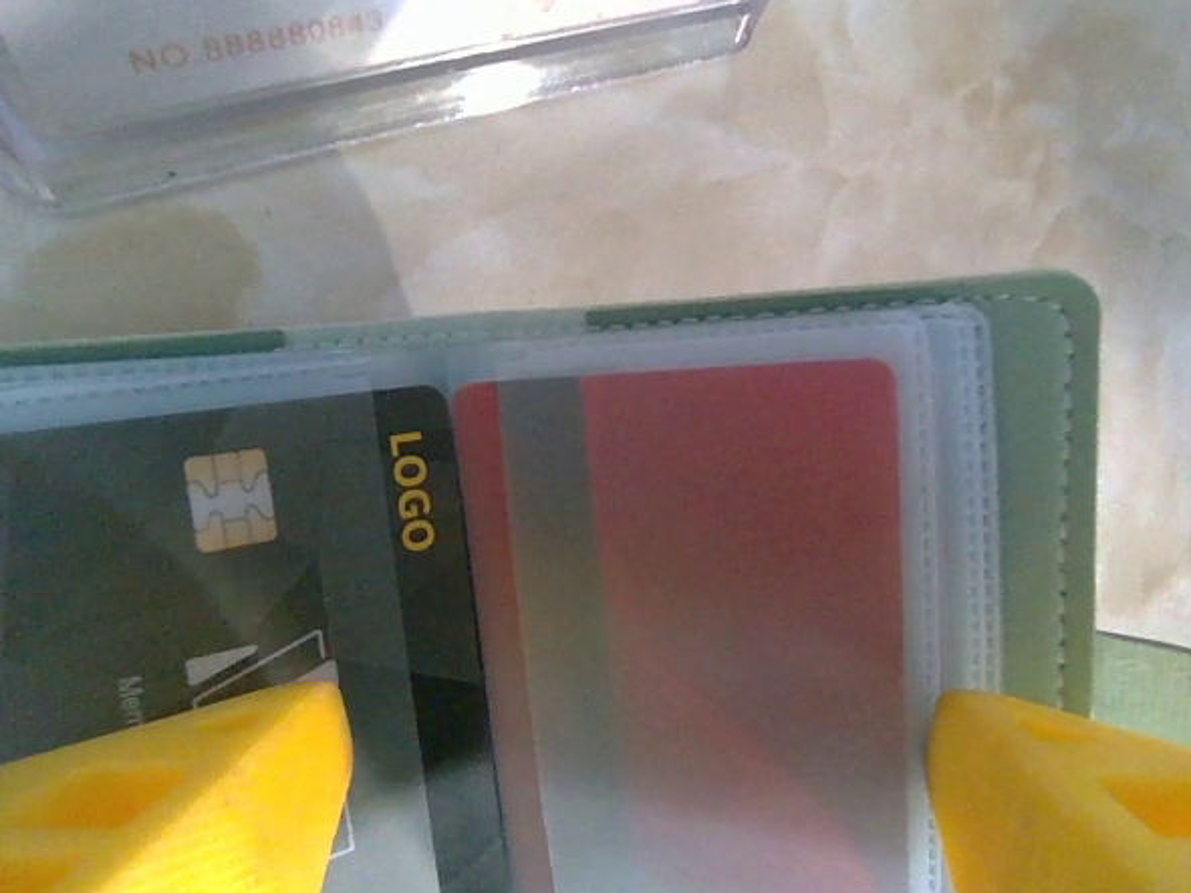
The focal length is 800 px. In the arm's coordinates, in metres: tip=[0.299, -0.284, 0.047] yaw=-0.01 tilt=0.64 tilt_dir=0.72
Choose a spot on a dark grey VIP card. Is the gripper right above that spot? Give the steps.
Dark grey VIP card: pixel (194, 561)
Where the gripper would land: (638, 727)
Gap right in the image ≈ -0.046 m
Gap up in the image ≈ 0.021 m
Image right, in the arm's axes = (cos(yaw), sin(yaw)) = (cos(-0.01), sin(-0.01)) = (1.000, -0.010)
Image up, in the arm's axes = (-sin(yaw), cos(yaw)) = (0.010, 1.000)
Move = gap right × image right + gap up × image up = -0.046 × (1.000, -0.010) + 0.021 × (0.010, 1.000) = (-0.046, 0.021) m
New position = tip + move = (0.299, -0.284) + (-0.046, 0.021) = (0.253, -0.263) m
Length of the move = √((-0.046)² + 0.021²) = 0.051 m
Lined up (within 0.02 m)? 0.051 ≥ 0.02, so no
